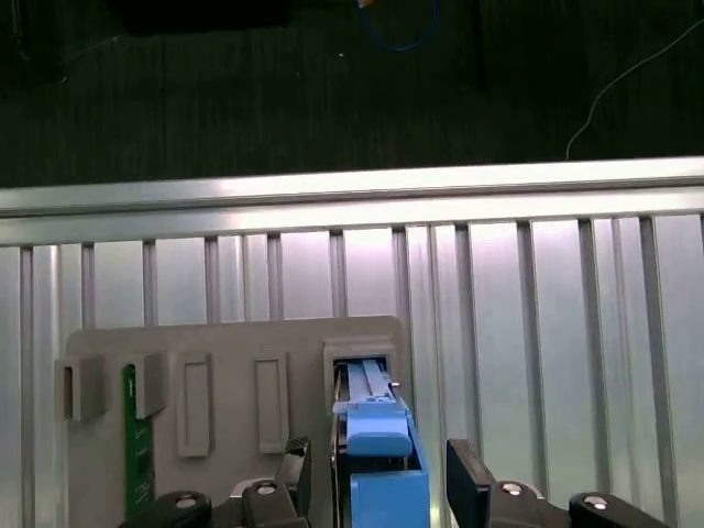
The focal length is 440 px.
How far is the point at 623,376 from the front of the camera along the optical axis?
27.2 centimetres

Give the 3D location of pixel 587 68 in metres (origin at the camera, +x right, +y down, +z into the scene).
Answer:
(0.608, -0.519, 1.111)

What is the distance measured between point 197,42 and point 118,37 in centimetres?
20.2

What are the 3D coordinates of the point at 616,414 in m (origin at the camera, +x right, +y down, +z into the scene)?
(0.166, 0.091, 0.271)

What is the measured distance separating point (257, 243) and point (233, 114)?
0.923 meters

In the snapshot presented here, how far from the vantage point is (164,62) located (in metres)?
1.090

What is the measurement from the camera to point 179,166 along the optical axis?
1.079 m

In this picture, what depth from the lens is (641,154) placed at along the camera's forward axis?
3.602ft

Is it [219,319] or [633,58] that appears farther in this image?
[633,58]

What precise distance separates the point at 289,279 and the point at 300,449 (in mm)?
153

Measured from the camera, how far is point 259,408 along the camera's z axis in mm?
255

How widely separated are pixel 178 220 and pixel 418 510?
0.744ft

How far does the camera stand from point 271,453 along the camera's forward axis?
25.8 centimetres

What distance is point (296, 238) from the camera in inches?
10.82

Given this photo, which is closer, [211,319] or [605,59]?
[211,319]

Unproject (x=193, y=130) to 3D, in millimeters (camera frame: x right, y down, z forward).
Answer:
(-399, -348, 1083)

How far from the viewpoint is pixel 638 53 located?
111.7cm

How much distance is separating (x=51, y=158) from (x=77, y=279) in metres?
1.036

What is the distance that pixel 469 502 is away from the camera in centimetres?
11.6

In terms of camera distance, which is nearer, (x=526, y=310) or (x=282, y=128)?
(x=526, y=310)
